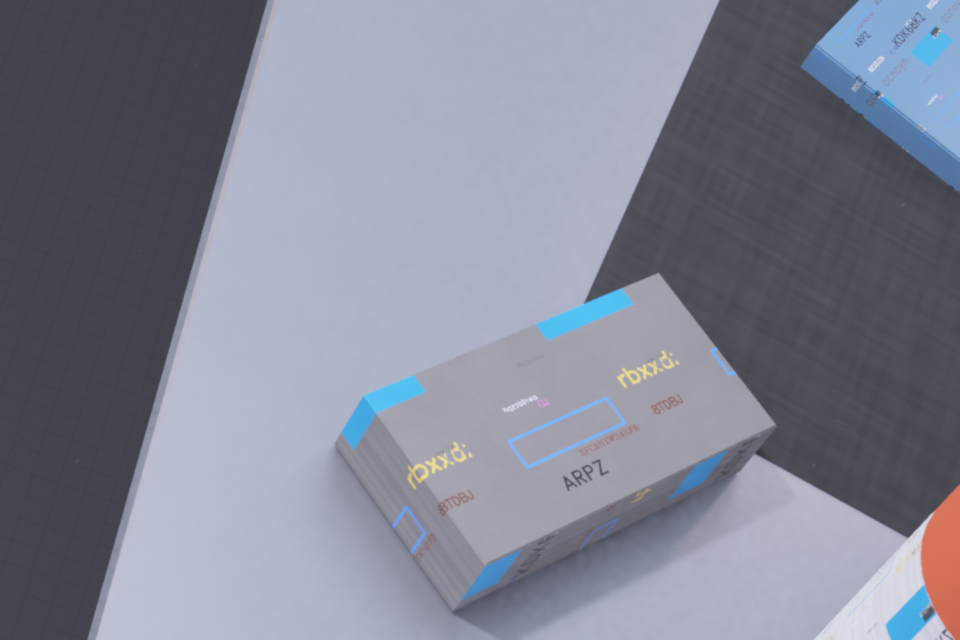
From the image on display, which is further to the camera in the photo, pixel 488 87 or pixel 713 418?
pixel 488 87

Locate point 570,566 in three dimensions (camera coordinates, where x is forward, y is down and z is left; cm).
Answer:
(114.0, 10.2, -3.7)

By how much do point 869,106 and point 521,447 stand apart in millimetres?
344

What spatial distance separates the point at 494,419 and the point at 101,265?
1087mm

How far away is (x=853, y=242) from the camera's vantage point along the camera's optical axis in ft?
4.319

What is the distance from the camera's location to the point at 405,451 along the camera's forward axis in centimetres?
109.4

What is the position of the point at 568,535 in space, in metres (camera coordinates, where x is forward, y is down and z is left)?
(1.115, 0.087, -0.036)

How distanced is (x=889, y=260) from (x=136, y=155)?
1.042 meters

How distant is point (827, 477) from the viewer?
1222mm

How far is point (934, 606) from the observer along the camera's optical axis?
0.989 metres

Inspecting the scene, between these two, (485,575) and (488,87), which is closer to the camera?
(485,575)

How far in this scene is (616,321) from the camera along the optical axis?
1.177 meters

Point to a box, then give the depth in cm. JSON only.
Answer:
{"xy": [552, 438], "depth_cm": 112.6}

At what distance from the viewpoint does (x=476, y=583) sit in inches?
42.87

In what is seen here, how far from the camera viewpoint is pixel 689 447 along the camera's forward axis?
115.1cm

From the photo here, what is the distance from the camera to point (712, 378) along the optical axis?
46.40 inches

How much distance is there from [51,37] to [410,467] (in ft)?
4.150

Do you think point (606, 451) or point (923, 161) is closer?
point (606, 451)
